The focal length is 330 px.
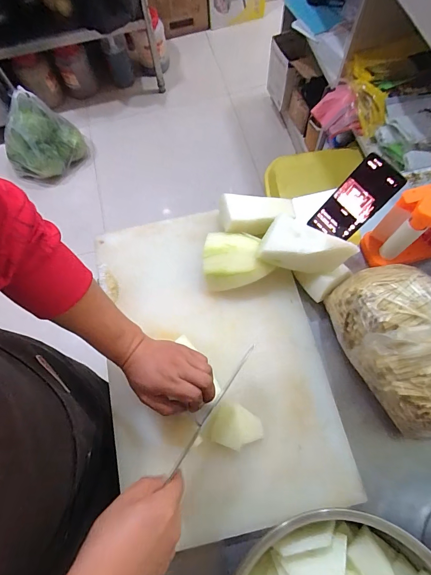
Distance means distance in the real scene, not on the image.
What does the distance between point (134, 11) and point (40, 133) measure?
66.0 centimetres

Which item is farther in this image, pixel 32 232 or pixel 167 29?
pixel 167 29

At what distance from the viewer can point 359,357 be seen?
50.8cm

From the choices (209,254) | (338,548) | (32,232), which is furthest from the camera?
(209,254)

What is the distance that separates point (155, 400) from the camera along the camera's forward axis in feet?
1.51

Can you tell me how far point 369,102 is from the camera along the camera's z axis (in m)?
1.01

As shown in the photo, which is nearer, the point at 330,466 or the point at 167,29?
the point at 330,466

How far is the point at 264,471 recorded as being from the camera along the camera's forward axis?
0.49 metres

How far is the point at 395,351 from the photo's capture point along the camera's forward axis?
1.471 feet

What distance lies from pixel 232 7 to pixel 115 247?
2090mm

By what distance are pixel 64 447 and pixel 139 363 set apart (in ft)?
0.43

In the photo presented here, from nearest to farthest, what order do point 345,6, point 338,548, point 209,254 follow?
point 338,548 → point 209,254 → point 345,6

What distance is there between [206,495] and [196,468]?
0.04m

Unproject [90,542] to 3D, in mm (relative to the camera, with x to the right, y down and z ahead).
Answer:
(-114, 232, 304)

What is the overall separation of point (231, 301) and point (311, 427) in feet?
0.77

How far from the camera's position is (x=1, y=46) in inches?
59.42

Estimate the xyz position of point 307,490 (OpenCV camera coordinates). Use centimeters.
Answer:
(13.3, 29.2, 48.1)

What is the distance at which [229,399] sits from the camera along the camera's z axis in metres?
0.52

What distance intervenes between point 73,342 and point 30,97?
1272mm

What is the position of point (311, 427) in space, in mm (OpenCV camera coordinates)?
(147, 216, 513)

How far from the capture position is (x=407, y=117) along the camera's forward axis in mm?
933

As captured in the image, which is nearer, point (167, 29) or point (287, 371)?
point (287, 371)

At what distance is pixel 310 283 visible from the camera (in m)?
0.57
